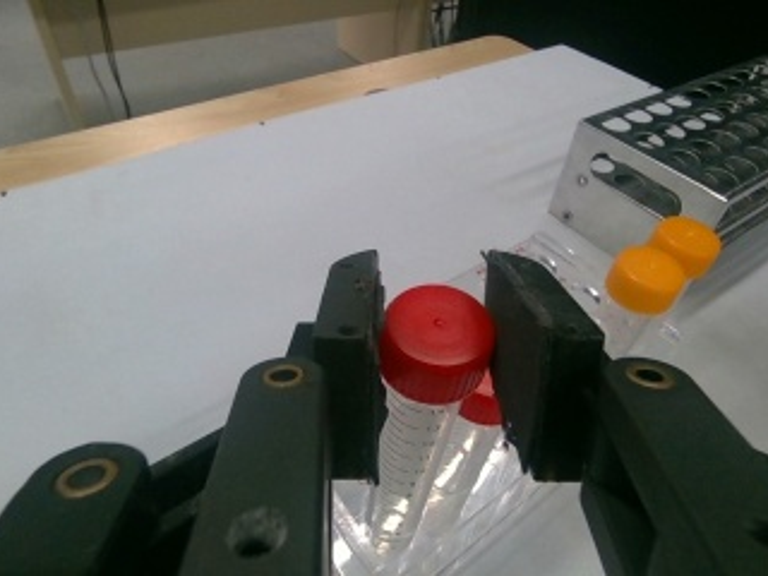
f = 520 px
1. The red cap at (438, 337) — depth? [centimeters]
9.6 cm.
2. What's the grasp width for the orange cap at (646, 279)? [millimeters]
20 mm.
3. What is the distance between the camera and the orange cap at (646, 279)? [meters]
0.155 m.
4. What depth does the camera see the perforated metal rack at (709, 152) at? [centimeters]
31.4 cm.
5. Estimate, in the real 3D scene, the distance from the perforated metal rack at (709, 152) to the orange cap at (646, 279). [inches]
8.5 in.
